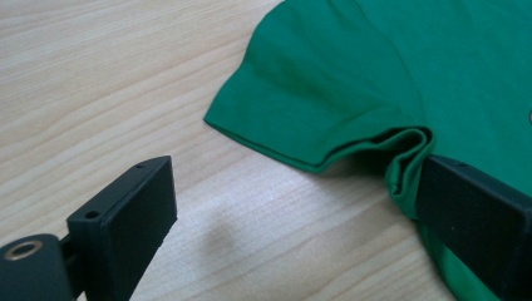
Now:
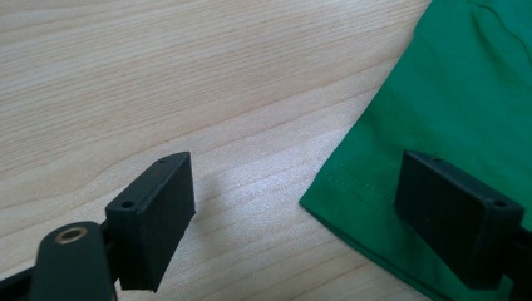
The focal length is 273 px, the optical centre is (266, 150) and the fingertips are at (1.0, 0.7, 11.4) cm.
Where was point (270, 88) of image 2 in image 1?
[184, 51]
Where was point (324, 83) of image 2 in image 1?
[223, 44]
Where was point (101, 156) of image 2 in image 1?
[56, 110]
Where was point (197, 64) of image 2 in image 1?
[131, 42]
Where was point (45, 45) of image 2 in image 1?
[12, 41]
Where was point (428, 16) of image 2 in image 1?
out of view
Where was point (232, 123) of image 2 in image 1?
[157, 77]
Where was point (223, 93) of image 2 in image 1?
[151, 58]
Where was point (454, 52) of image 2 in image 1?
[312, 13]
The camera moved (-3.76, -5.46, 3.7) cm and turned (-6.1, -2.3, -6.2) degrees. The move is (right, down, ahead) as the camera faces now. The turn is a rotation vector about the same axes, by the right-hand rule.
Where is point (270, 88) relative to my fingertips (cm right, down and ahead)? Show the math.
Same point in image 1: (184, 51)
Lens distortion: small
Without the rotation = (184, 51) rotated by (6.1, 2.3, 6.2) degrees = (205, 10)
Disparity in y = 10 − 88 = -78 px
Pixels from centre = 10 − 150 = -140 px
Depth = (focal length × move down − pixels from centre × move ahead) ÷ disparity = (273 × (-5.46) − (-140) × 3.7) ÷ (-78) = (-1490.58 − (-518)) ÷ (-78) = -972.58 ÷ (-78) = 12.5 cm
Right of the camera = (x − centre x) × depth ÷ focal length = (270 − 266) × 12.5 ÷ 273 = 0.2 cm
Down from the camera = (y − centre y) × depth ÷ focal length = (88 − 150) × 12.5 ÷ 273 = -2.8 cm
Offset = (right, down, depth) − fingertips = (0.2, -2.8, 12.5) − (1.0, 0.7, 11.4) = (-0.8, -3.5, 1.1) cm
Would closing now pinch that exact spot? no
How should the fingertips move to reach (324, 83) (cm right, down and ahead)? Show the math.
Same point in image 1: (223, 44)
Lens distortion: small
Without the rotation = (223, 44) rotated by (6.1, 2.3, 6.2) degrees = (246, 6)
Disparity in x = 246 − 324 = -78 px
Pixels from centre = 246 − 266 = -20 px
Depth = (focal length × move right − pixels from centre × move ahead) ÷ disparity = (273 × (-3.76) − (-20) × 3.7) ÷ (-78) = (-1026.48 − (-74)) ÷ (-78) = -952.48 ÷ (-78) = 12.2 cm
Right of the camera = (x − centre x) × depth ÷ focal length = (324 − 266) × 12.2 ÷ 273 = 2.6 cm
Down from the camera = (y − centre y) × depth ÷ focal length = (83 − 150) × 12.2 ÷ 273 = -3.0 cm
Offset = (right, down, depth) − fingertips = (2.6, -3.0, 12.2) − (1.0, 0.7, 11.4) = (1.6, -3.7, 0.8) cm
Would closing now pinch that exact spot? no
